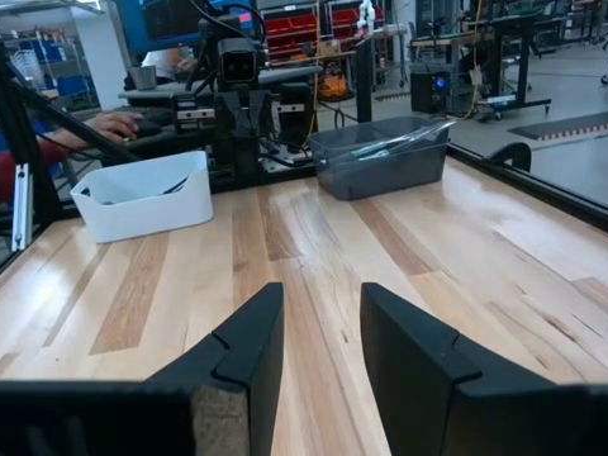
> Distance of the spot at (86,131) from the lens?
Its depth is about 71.4 centimeters.
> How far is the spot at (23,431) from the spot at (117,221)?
It's about 58.8 centimeters.
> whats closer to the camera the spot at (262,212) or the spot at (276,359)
Should be the spot at (276,359).
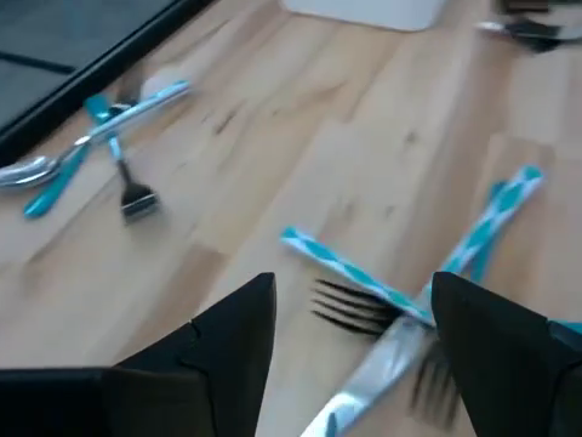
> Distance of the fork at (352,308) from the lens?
Its depth is about 22.5 centimeters.
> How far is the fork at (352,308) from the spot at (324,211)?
It's about 7.5 centimeters.
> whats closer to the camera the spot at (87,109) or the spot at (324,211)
Should be the spot at (324,211).
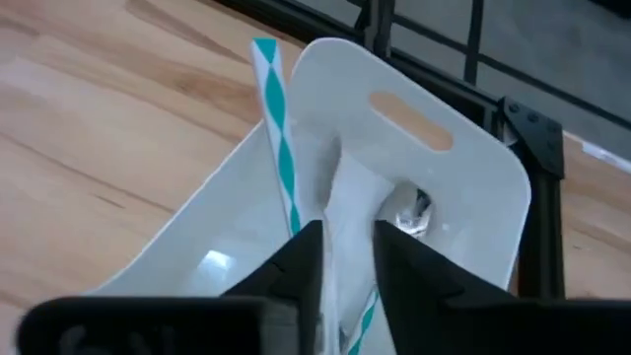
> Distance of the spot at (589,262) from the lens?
Its depth is about 26.5 centimeters.
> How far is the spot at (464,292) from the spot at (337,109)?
It's about 15.9 centimeters.
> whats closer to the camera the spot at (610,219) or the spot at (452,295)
Should be the spot at (452,295).
